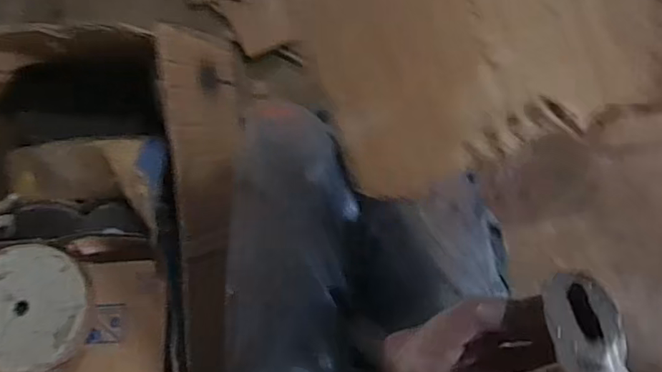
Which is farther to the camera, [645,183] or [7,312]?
[645,183]

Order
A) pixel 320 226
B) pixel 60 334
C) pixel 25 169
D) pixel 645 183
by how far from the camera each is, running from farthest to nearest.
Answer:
pixel 645 183, pixel 25 169, pixel 60 334, pixel 320 226

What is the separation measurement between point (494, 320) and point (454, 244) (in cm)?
26.3

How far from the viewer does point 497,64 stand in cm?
14.0

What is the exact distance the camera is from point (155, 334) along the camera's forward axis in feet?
2.243

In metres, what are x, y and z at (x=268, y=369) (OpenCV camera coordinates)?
(-0.057, 0.168, 0.495)

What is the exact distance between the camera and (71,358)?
663mm

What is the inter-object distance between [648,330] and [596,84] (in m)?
0.933

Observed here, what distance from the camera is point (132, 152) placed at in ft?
2.250

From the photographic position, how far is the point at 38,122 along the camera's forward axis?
859 mm

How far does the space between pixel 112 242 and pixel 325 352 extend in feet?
1.322

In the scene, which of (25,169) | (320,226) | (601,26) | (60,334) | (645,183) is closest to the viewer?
(601,26)

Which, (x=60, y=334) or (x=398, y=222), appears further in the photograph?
(x=60, y=334)

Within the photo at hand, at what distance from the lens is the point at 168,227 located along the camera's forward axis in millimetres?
674

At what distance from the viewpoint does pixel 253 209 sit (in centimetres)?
50.9

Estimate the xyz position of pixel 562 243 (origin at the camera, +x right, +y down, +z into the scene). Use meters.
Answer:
(0.389, 0.097, 0.918)

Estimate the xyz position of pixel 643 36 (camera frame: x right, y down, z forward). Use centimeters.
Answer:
(8.2, -3.9, 14.3)

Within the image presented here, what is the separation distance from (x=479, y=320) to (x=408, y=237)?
0.256m

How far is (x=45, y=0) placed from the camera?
907 mm

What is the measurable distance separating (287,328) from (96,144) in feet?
1.268

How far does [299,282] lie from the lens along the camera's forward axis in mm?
500

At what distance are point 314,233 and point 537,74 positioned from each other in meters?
0.379

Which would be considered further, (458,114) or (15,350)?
(15,350)
